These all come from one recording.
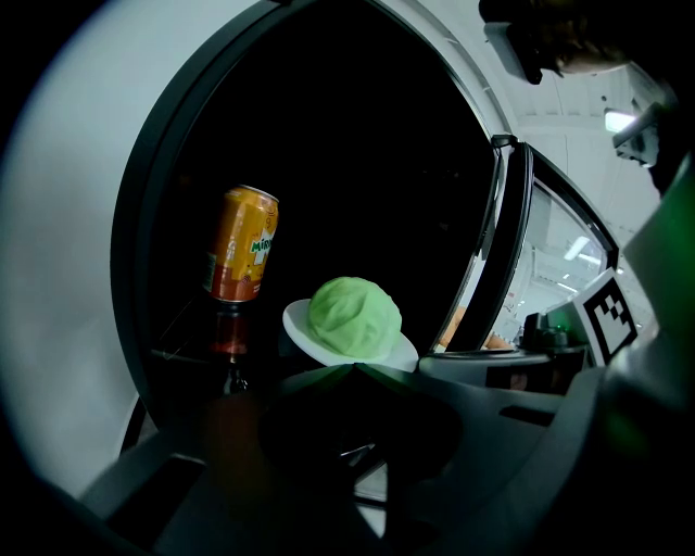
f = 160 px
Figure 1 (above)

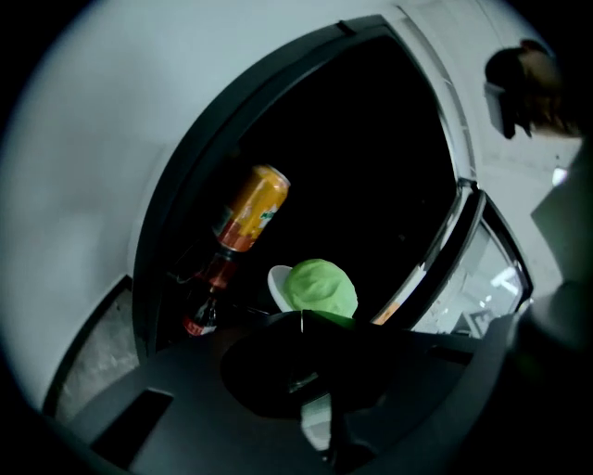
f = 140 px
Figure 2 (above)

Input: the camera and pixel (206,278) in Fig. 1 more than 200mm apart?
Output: no
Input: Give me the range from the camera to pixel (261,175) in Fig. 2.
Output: 139mm
